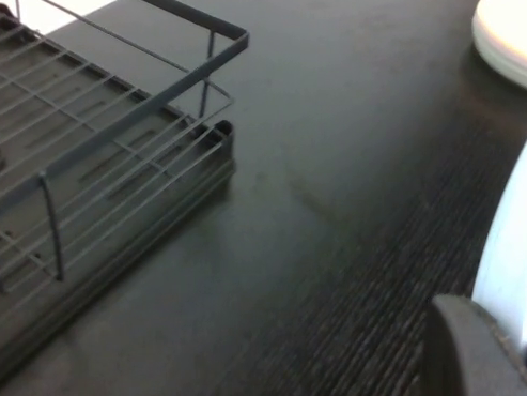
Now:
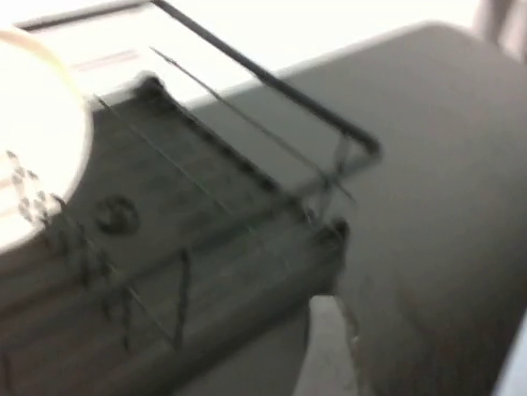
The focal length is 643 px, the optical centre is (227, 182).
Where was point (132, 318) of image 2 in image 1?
[7, 262]
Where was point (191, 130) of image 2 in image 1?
[49, 55]
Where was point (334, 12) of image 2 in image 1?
out of view
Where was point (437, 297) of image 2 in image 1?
[331, 178]
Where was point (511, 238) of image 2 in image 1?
[396, 108]
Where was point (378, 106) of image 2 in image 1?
[250, 1]
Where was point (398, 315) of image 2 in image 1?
[293, 203]
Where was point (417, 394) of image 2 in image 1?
[321, 276]
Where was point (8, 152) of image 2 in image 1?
out of view
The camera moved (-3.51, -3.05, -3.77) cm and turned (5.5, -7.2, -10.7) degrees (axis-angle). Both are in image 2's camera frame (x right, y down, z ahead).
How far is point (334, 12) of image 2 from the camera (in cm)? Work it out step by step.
Match in image 1: out of view, so can't triangulate
Depth ≈ 90.2 cm
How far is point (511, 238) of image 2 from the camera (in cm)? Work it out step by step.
Match in image 1: (396, 108)
Lens distortion: small
Without the rotation = (396, 108) rotated by (-5.5, 7.2, 10.7) degrees = (490, 210)
Disparity in y = 210 − 238 = -28 px
Pixels from centre = 210 − 182 = 28 px
Depth = (focal length × move down − pixels from centre × move ahead) ÷ disparity = (643 × (-3.05) − 28 × (-3.77)) ÷ (-28) = (-1961.15 − (-105.56)) ÷ (-28) = -1855.59 ÷ (-28) = 66.3 cm
